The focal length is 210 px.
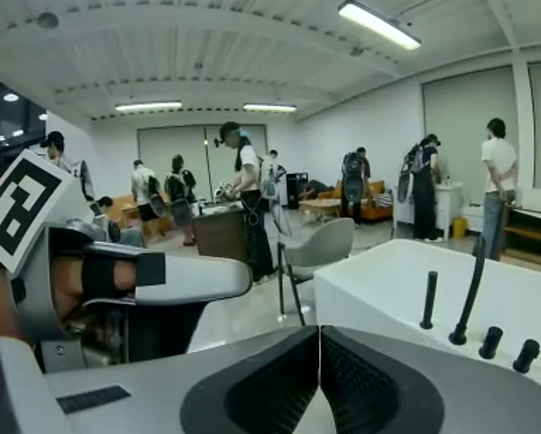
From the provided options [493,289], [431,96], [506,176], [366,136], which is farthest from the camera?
[366,136]

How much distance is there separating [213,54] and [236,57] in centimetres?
33.3

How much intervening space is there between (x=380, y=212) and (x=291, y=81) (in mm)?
3036

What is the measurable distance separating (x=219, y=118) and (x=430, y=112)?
4535 mm

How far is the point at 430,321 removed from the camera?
0.48 metres

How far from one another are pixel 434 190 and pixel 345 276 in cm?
231.2

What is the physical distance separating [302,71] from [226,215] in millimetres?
2981

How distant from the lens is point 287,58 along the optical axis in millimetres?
2903

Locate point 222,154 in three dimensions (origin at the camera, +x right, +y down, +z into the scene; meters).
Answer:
(-1.204, -1.507, 5.263)

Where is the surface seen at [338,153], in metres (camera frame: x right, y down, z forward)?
(1.544, -1.516, 4.732)

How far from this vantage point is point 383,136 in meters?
3.55

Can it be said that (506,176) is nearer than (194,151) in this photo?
Yes

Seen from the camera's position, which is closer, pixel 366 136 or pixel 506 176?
pixel 506 176

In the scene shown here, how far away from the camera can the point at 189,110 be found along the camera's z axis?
192.50 inches

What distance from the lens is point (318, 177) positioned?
5.55 metres

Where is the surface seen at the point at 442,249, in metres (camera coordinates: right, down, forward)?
(0.983, 0.192, 0.970)

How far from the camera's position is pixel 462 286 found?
79.1 cm

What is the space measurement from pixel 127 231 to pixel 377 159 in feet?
14.38

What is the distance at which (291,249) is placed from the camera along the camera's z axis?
1200 millimetres

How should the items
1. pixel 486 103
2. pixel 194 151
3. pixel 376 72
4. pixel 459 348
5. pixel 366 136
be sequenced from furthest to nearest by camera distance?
pixel 194 151 → pixel 366 136 → pixel 376 72 → pixel 486 103 → pixel 459 348

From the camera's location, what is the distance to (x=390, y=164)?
138.62 inches

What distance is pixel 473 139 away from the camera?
6.960 ft

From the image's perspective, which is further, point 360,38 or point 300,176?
point 300,176
